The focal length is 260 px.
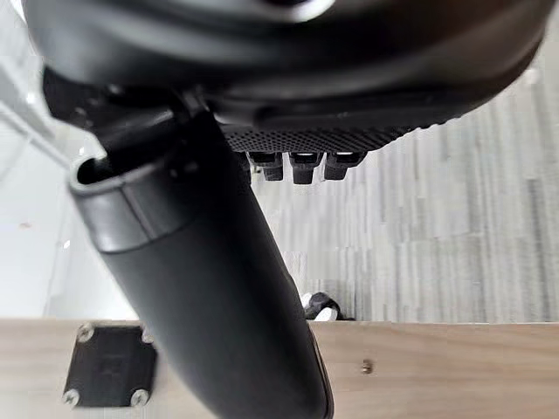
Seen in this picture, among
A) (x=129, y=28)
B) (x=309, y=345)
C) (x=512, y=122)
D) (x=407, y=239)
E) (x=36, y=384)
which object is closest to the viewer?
(x=129, y=28)

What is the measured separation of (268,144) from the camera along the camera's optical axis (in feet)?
0.247

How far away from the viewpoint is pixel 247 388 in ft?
0.209

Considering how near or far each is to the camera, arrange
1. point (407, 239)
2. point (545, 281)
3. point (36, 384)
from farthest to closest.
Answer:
point (407, 239), point (545, 281), point (36, 384)

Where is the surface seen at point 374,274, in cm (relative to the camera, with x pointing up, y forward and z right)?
(-28.7, 120.6, 40.8)

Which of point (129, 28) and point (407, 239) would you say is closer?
point (129, 28)

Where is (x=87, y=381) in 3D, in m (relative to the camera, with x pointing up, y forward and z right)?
(-0.066, 0.101, -0.077)

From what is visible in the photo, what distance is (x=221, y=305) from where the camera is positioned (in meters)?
0.056

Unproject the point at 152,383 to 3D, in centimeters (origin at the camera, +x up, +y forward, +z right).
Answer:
(-7.1, 10.8, -5.4)

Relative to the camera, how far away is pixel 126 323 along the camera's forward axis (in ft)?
0.384

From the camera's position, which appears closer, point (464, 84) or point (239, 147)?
point (464, 84)

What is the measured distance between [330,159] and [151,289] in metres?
0.094

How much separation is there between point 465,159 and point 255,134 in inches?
39.60

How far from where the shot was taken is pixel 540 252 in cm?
65.3

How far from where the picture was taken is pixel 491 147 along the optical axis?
79.5 cm

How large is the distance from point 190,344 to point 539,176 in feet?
3.043

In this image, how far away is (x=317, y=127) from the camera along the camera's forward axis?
64 mm

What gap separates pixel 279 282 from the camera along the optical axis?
65 millimetres

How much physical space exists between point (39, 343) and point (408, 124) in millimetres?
155

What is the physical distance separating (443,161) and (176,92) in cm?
107.3

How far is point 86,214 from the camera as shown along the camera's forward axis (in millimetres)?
46

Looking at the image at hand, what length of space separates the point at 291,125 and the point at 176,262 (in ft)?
0.126

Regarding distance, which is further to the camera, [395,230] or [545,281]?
[395,230]
